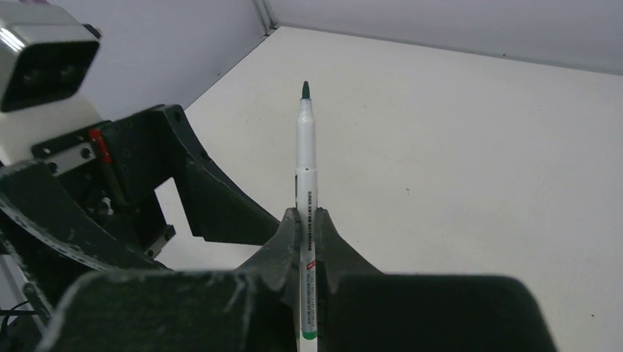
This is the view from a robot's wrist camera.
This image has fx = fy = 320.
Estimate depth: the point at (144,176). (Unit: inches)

About 7.9 in.

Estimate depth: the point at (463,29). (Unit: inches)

About 20.6 in.

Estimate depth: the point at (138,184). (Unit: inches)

About 7.7 in.

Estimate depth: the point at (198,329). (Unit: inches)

About 1.2 in.

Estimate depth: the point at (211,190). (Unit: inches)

About 8.6 in.

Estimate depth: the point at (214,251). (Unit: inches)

About 16.7 in.

